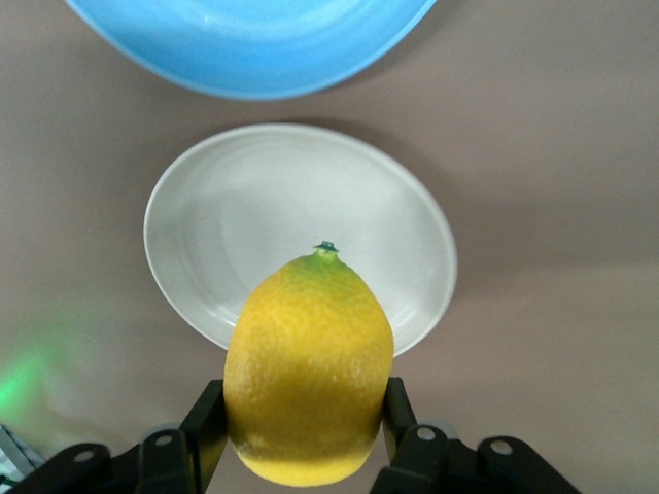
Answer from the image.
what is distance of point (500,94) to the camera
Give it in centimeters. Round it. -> 20 centimeters.
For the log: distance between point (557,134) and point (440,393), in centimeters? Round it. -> 23 centimeters.
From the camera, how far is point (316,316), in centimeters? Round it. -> 13 centimeters.
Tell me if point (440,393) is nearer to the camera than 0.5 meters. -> Yes.
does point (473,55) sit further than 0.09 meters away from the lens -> Yes.
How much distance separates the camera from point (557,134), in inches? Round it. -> 8 inches.
